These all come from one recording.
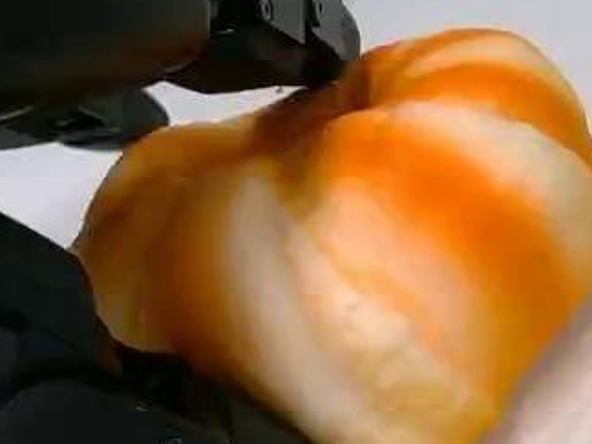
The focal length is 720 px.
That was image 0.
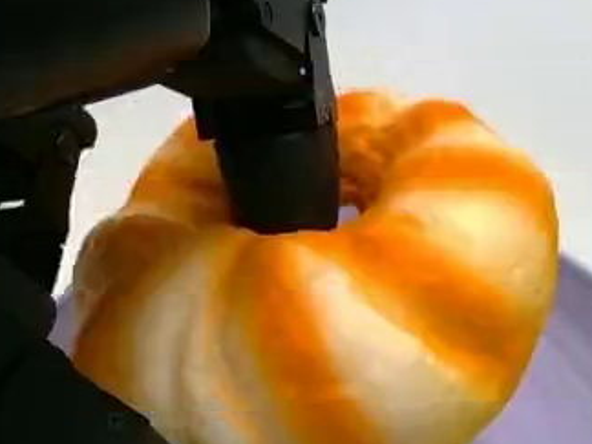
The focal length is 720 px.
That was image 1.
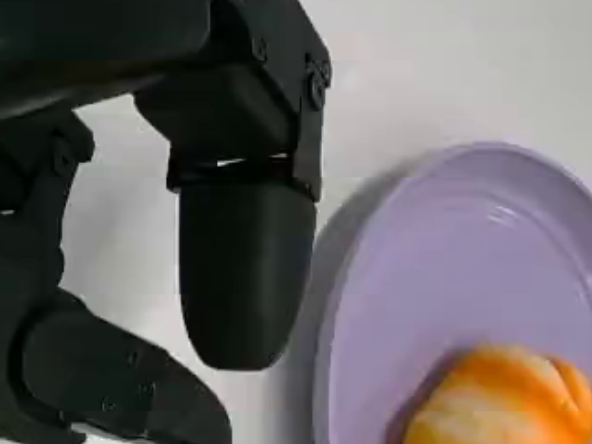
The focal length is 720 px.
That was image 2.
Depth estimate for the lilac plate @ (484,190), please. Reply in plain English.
The lilac plate @ (484,190) is at a depth of 29.3 centimeters.

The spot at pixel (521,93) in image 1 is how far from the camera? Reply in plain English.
Measured from the camera, the spot at pixel (521,93) in image 1 is 35.6 centimeters away.

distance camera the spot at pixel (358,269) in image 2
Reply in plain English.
The spot at pixel (358,269) in image 2 sits 24.3 centimeters from the camera.

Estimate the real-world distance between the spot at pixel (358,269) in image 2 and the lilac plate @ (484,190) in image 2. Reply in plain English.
A string stretched from the spot at pixel (358,269) in image 2 to the lilac plate @ (484,190) in image 2 would measure 7.8 centimeters.

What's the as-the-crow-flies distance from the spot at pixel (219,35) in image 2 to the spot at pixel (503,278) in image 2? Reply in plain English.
The real-world distance between the spot at pixel (219,35) in image 2 and the spot at pixel (503,278) in image 2 is approximately 21.0 centimeters.

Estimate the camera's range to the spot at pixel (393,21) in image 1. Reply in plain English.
Measured from the camera, the spot at pixel (393,21) in image 1 is 40.9 centimeters away.

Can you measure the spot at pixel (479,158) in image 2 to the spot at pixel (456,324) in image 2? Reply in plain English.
The distance from the spot at pixel (479,158) in image 2 to the spot at pixel (456,324) in image 2 is 6.3 centimeters.

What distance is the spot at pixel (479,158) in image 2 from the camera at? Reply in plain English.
The distance from the camera to the spot at pixel (479,158) in image 2 is 27.7 centimeters.

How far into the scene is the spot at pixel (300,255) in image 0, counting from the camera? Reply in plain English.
Relative to the camera, the spot at pixel (300,255) in image 0 sits at a depth of 9.8 centimeters.

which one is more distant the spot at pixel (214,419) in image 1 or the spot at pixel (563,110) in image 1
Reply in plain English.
As for the spot at pixel (214,419) in image 1 and the spot at pixel (563,110) in image 1, the farther away is the spot at pixel (563,110) in image 1.

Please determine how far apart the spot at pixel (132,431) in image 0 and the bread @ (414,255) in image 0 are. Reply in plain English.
The spot at pixel (132,431) in image 0 and the bread @ (414,255) in image 0 sit about 4.2 centimeters from each other.

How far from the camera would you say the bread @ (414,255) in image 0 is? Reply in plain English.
The z-distance from the camera to the bread @ (414,255) in image 0 is 9.6 centimeters.

